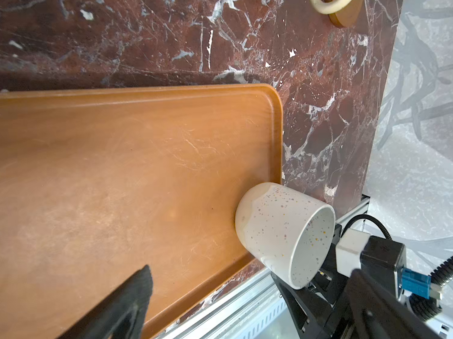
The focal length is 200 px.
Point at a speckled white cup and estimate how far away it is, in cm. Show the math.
Pixel: (283, 232)
Endpoints: (266, 266), (299, 192)
Size in pixels = √((299 - 266)² + (266 - 192)²) = 81 px
Actual size ≈ 7.9 cm
Depth = focal length × actual size / size in pixels = 200 × 7.9 / 81 = 19.5 cm
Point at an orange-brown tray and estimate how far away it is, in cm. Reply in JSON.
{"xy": [117, 172], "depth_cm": 16.3}
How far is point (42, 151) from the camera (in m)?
0.131
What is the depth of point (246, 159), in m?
0.255
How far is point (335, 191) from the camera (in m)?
0.471
